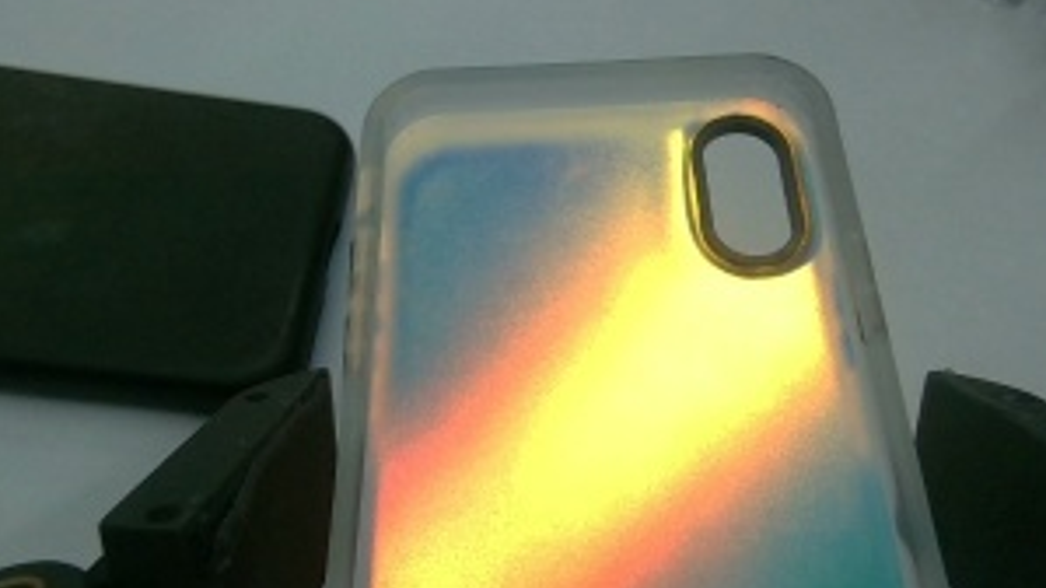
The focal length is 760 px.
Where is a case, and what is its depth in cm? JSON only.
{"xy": [592, 474], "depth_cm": 8.9}
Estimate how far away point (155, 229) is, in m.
0.16
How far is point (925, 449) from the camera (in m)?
0.10
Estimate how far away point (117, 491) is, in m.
0.14
